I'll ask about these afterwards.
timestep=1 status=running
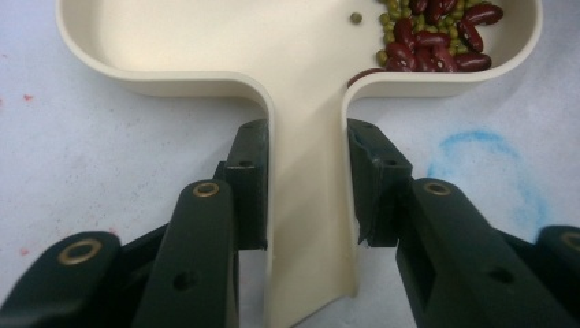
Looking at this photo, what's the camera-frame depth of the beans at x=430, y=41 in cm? 11.3 cm
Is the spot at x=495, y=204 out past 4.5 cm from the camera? yes
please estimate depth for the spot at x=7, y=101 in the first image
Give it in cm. 11.8 cm
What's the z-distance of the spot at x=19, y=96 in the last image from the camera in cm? 11.8 cm
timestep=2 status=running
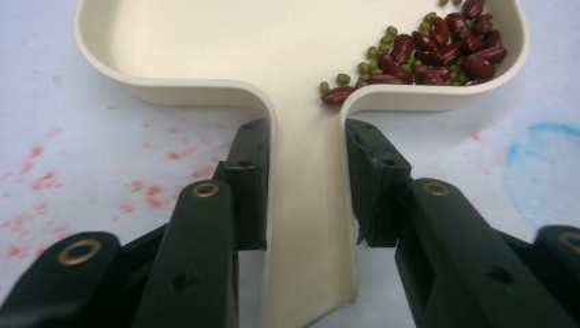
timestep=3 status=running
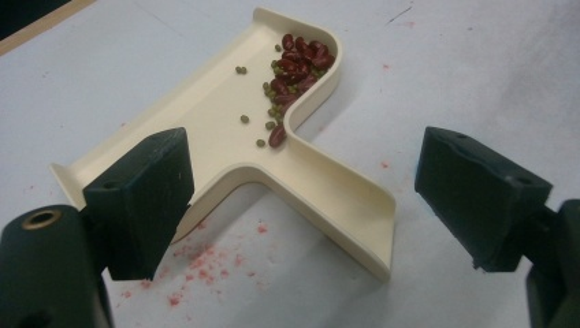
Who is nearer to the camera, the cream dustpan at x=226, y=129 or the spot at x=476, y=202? the spot at x=476, y=202
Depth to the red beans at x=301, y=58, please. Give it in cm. 19.2 cm
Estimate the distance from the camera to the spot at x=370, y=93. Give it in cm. 17.6 cm
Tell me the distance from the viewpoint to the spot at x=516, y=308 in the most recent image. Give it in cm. 10.9 cm
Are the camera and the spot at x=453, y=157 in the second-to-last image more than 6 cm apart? yes
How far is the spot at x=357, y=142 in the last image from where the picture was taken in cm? 16.0 cm
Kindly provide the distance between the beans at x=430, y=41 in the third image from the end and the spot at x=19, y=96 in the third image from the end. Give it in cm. 16.3 cm
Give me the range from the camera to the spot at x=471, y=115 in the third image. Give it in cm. 15.5 cm
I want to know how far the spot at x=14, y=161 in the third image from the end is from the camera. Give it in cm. 11.2 cm
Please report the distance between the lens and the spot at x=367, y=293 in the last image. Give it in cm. 12.1 cm
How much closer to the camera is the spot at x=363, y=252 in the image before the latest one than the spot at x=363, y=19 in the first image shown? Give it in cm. 2.5 cm
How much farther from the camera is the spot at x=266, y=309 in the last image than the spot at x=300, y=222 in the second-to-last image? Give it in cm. 2.4 cm
